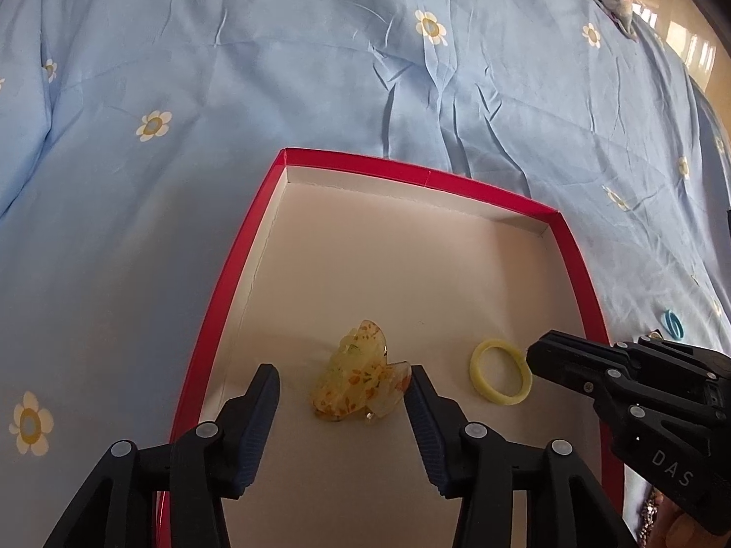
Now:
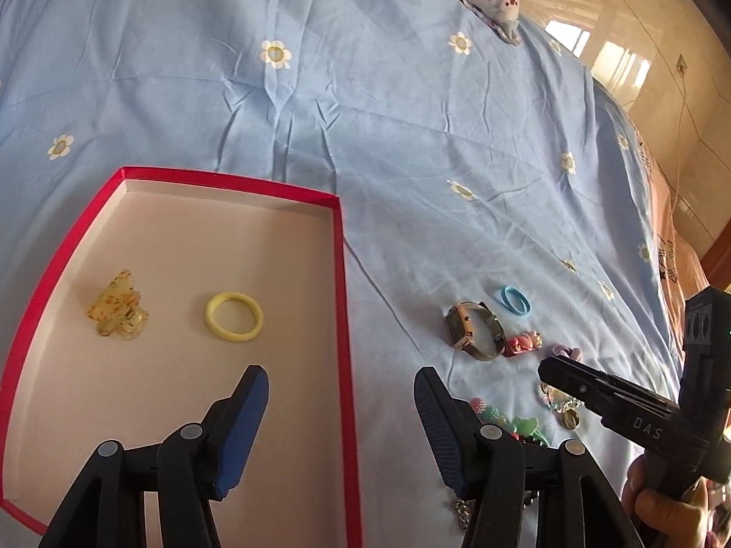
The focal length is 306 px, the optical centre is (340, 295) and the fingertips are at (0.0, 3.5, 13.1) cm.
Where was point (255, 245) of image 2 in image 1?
[492, 269]
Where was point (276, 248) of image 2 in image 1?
[513, 273]
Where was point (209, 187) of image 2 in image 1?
[409, 183]
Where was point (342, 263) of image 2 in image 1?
[592, 295]
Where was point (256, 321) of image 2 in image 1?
[522, 375]
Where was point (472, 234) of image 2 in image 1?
[643, 254]
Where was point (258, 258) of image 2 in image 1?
[501, 288]
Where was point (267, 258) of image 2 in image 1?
[508, 287]
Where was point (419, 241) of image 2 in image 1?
[607, 261]
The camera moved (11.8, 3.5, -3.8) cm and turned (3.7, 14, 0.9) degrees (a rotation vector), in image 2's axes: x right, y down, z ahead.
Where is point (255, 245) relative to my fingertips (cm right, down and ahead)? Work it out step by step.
Match in image 1: (492, 269)
Lens distortion: too large to triangulate
Depth by eye ~ 23.3 cm
Right of the camera ~ -6.7 cm
Down from the camera ~ -3.9 cm
Offset = (right, down, depth) - fingertips = (-6.7, -3.9, 23.3) - (0.0, 3.5, 13.1) = (-6.7, -7.4, 10.2) cm
Would closing now pinch that exact spot? no
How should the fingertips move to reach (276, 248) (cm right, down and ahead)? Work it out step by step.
Match in image 1: (513, 273)
Lens distortion: too large to triangulate
Depth by eye ~ 23.7 cm
Right of the camera ~ -5.1 cm
Down from the camera ~ -3.7 cm
Offset = (right, down, depth) - fingertips = (-5.1, -3.7, 23.7) - (0.0, 3.5, 13.1) = (-5.1, -7.2, 10.6) cm
Would closing now pinch that exact spot? no
